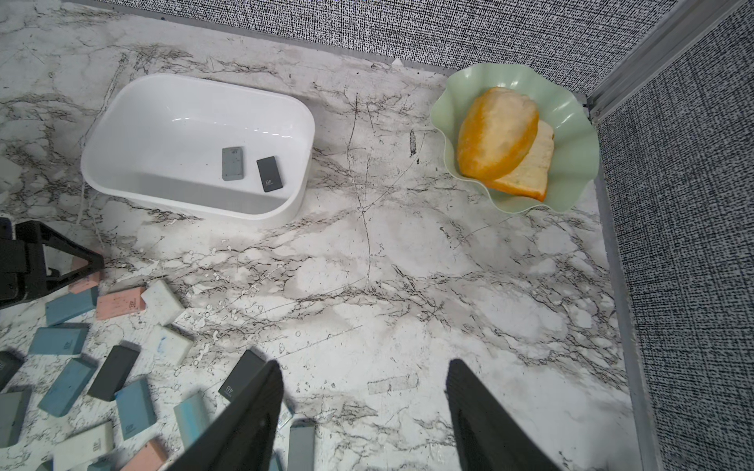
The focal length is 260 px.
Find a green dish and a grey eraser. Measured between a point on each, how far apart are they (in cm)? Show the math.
Green dish: pixel (574, 165), depth ≈ 35.6 cm
Grey eraser: pixel (231, 152), depth ≈ 37.1 cm
Gap across the image ≈ 47.1 cm
Depth gap = 37.1 - 35.6 = 1.5 cm
Total distance = √(gap across the image² + depth gap²) = √(47.1² + 1.5²) = 47.1 cm
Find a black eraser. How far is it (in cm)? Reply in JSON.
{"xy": [249, 364], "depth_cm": 28.9}
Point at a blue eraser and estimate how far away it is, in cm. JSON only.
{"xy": [132, 398], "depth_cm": 26.8}
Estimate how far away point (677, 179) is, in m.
0.36
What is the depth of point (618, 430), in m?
0.30
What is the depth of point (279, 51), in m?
0.46
